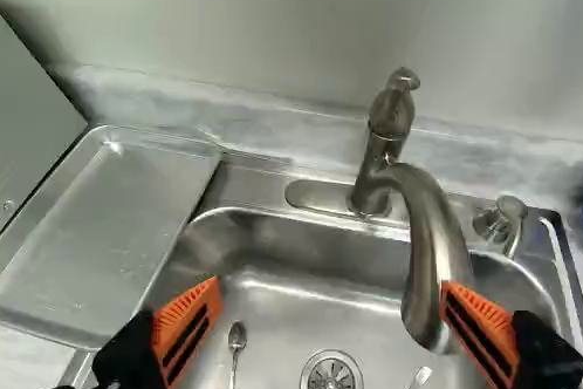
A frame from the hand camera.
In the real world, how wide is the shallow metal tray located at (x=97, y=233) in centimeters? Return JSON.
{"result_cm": 32.7}
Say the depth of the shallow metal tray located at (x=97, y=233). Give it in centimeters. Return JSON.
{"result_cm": 40.4}
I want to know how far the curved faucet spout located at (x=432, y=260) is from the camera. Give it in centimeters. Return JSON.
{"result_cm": 18.8}
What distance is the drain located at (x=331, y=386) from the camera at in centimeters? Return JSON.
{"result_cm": 51.3}
